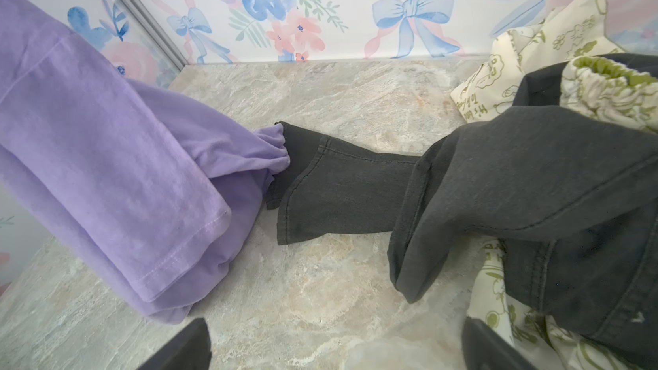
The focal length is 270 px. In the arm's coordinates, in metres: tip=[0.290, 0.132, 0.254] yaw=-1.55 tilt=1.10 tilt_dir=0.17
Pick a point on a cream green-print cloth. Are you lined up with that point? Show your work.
Cream green-print cloth: at (616, 95)
Going straight down, the gripper lands at: (395, 362)
Error right in the image ~ 0.196 m
Error up in the image ~ 0.149 m
Image right, in the arm's axes = (cos(yaw), sin(yaw)) = (cos(-1.55), sin(-1.55)) = (0.021, -1.000)
Image up, in the arm's axes = (-sin(yaw), cos(yaw)) = (1.000, 0.021)
Move = error right * image right + error up * image up = 0.196 * (0.021, -1.000) + 0.149 * (1.000, 0.021) = (0.153, -0.193) m
Target = tip + move = (0.290, 0.132) + (0.153, -0.193) = (0.443, -0.061) m
Length of the move = sqrt(0.153**2 + (-0.193)**2) = 0.246 m
Lined up (within 0.02 m)? 0.246 >= 0.02, so no
